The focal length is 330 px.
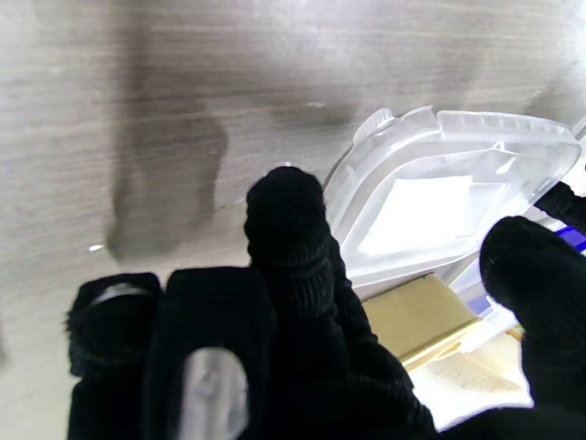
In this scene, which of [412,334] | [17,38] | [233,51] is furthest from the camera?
[412,334]

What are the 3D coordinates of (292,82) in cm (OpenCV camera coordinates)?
(0.0, -4.0, 9.6)

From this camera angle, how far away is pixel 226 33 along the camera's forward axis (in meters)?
0.077

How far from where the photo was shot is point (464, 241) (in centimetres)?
22.7

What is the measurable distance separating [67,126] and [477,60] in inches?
5.55

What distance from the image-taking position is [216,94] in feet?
0.285

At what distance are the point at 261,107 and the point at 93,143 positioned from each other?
0.046 meters

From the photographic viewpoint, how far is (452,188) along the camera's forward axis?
6.03 inches

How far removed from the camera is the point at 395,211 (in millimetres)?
147

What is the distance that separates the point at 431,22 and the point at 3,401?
0.232 m

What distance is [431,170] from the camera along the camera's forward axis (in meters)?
0.137

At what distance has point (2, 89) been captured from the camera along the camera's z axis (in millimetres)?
63

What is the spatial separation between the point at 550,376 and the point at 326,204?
7.8 cm

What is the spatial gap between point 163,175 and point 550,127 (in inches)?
8.56

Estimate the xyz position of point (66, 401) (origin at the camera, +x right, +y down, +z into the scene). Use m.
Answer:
(-0.123, 0.098, 0.174)

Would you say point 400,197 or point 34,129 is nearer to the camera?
point 34,129

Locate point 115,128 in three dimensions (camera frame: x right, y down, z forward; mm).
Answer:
(-44, -23, 80)

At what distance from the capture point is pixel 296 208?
6.7 cm

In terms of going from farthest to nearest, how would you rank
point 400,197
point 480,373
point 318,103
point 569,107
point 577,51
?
point 480,373 > point 569,107 > point 577,51 > point 400,197 > point 318,103

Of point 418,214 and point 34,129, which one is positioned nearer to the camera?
point 34,129

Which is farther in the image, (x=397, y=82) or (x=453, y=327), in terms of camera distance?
(x=453, y=327)

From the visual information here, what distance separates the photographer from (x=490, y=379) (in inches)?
20.99

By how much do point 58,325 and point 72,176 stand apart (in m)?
0.074
